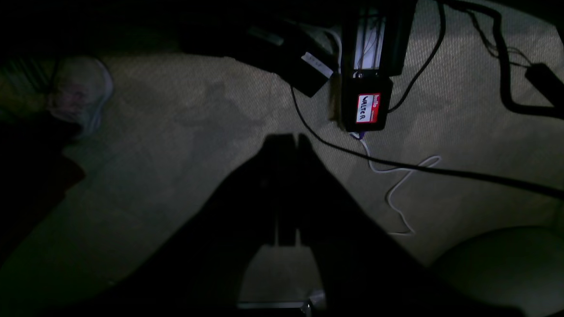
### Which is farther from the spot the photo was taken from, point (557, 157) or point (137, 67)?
Point (557, 157)

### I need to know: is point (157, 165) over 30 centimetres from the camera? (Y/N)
Y

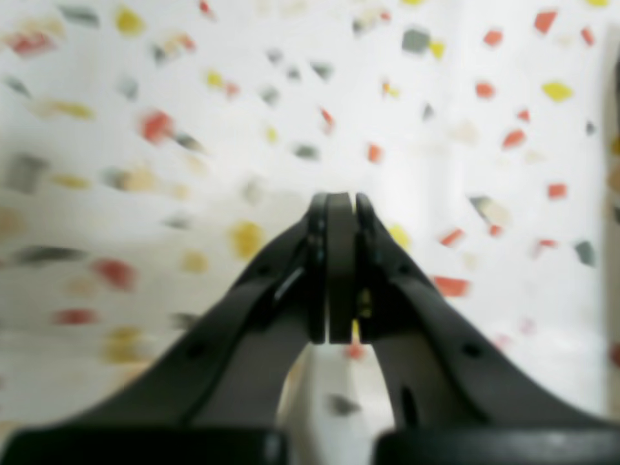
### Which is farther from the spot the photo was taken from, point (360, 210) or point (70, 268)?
Point (70, 268)

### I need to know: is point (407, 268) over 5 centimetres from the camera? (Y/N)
Y

